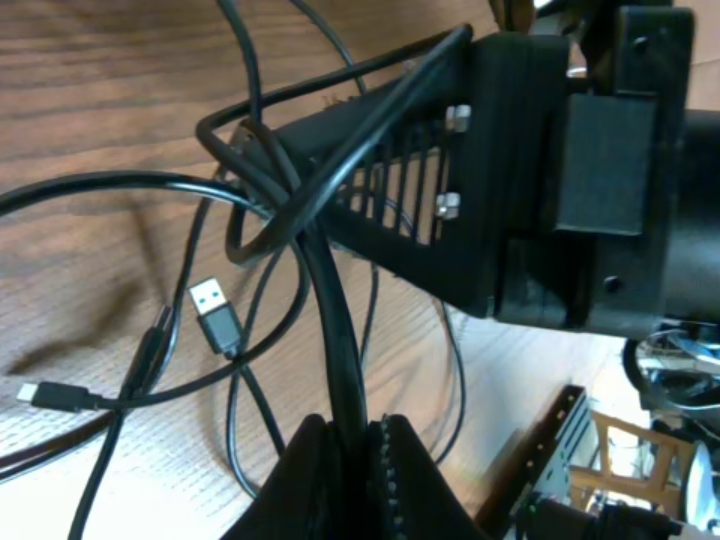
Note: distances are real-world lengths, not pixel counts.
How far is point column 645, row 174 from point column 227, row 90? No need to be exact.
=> 9 inches
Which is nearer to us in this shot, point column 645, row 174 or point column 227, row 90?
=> point column 645, row 174
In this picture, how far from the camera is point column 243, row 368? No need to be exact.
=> 11 inches
